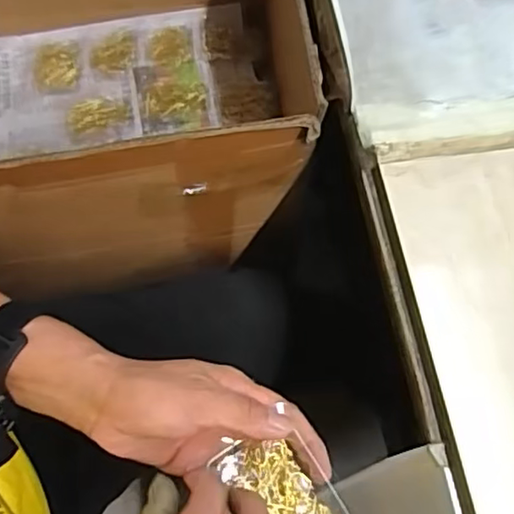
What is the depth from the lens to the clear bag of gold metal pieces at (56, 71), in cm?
68.8
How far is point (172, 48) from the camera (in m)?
0.697
